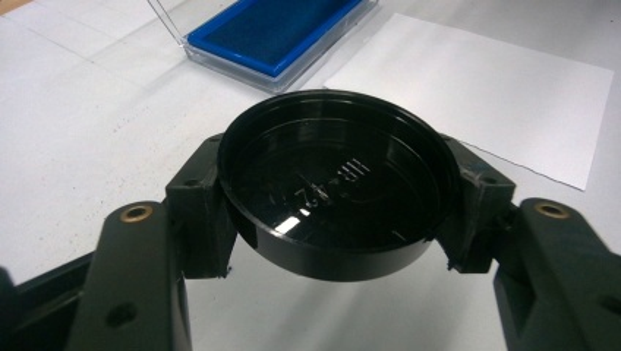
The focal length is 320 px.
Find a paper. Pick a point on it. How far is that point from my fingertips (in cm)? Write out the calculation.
Where the fingertips would meet: at (324, 161), depth ≈ 10.8 cm
Paper: at (507, 97), depth ≈ 19.0 cm
Forward = object depth − fingertip depth = 19.0 − 10.8 = 8.2 cm
Right of the fingertips ≈ 11.4 cm
Down from the fingertips ≈ -4.3 cm
Total distance = √(forward² + right² + down²) = √(8.2² + 11.4² + (-4.3)²) = 14.7 cm
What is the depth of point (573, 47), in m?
0.213
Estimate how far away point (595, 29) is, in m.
0.222
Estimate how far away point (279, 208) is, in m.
0.096
